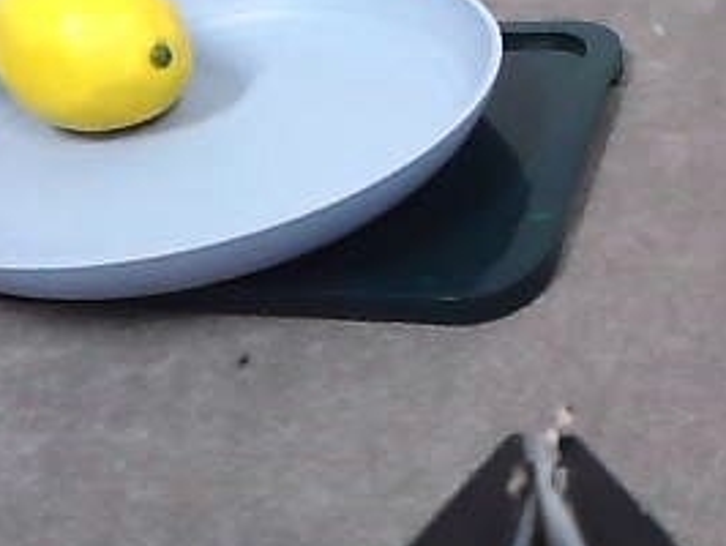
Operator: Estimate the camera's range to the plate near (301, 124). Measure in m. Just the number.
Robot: 0.41
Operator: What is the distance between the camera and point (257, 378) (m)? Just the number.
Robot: 0.33
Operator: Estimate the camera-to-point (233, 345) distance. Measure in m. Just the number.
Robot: 0.34
